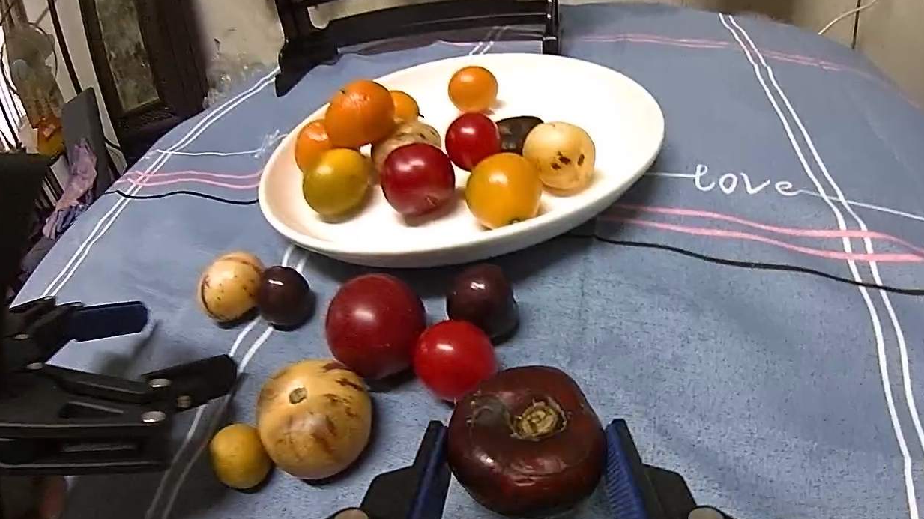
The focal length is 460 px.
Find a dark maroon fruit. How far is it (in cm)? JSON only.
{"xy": [480, 296], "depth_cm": 17.6}
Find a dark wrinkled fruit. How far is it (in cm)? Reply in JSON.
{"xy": [526, 437], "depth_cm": 11.0}
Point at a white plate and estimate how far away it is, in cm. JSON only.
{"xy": [559, 89], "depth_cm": 32.1}
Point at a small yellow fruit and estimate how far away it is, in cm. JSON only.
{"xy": [238, 454], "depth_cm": 13.9}
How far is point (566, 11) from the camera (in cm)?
55.2
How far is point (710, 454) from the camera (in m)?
0.15
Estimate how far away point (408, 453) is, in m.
0.16
